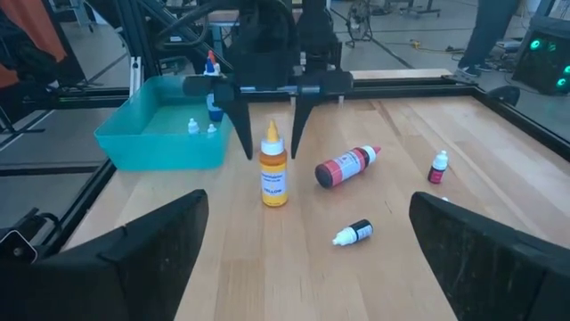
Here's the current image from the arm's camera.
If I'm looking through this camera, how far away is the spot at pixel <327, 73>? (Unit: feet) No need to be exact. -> 1 foot
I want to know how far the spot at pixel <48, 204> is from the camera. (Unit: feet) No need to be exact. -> 5 feet
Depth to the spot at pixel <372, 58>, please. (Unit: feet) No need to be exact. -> 11 feet
